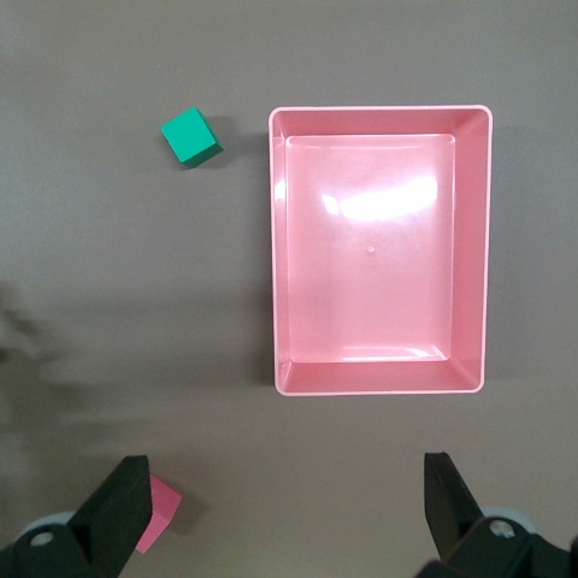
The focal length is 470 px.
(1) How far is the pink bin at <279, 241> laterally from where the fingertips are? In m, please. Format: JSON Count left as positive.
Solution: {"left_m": 0.031}
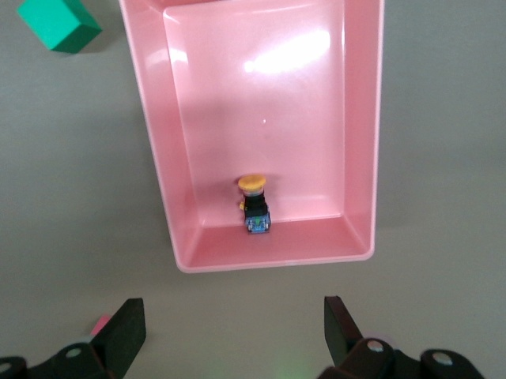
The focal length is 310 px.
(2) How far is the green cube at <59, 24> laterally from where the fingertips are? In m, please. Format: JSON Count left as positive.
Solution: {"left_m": 0.199}
